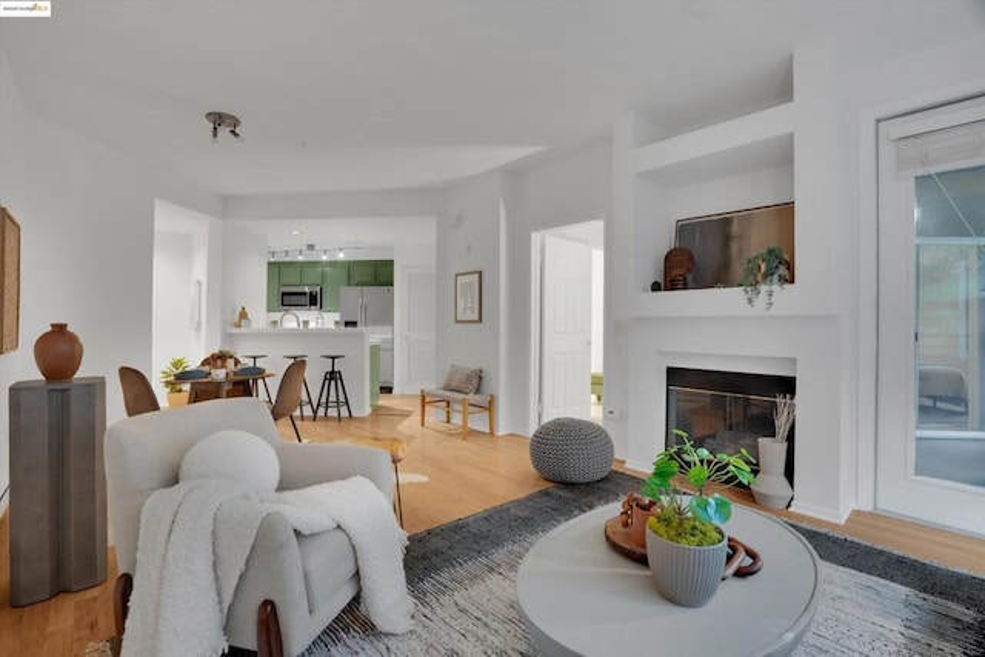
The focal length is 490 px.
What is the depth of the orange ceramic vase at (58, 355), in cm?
206.6
